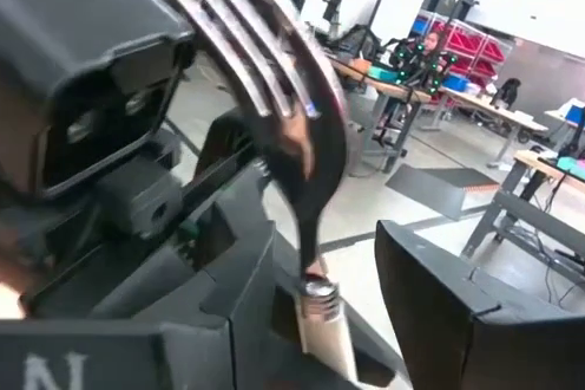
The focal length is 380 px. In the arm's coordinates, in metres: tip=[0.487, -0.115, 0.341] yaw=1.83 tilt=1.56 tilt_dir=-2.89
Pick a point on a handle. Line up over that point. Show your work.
Handle: pixel (319, 307)
Where the gripper would land: (313, 299)
Gap right in the image ≈ 0.003 m
Gap up in the image ≈ -0.002 m
Image right, in the arm's axes = (cos(yaw), sin(yaw)) = (cos(1.83), sin(1.83)) = (-0.256, 0.967)
Image up, in the arm's axes = (-sin(yaw), cos(yaw)) = (-0.967, -0.256)
Move = gap right * image right + gap up * image up = 0.003 * (-0.256, 0.967) + (-0.002) * (-0.967, -0.256) = (0.001, 0.003) m
New position = tip + move = (0.487, -0.115) + (0.001, 0.003) = (0.488, -0.112) m
Distance to move = sqrt(0.001^2 + 0.003^2) = 0.003 m
Lined up to begin with (within 0.02 m)? 0.003 < 0.02, so yes
